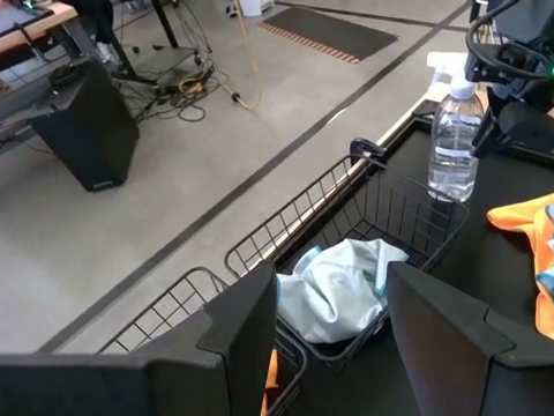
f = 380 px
From the viewpoint of this photo, the pale blue-grey cloth seen at (332, 290) is fifty-two centimetres away.
As shown by the wrist cam, the gripper reaches the pale blue-grey cloth seen at (332, 290) in aim by moving down.
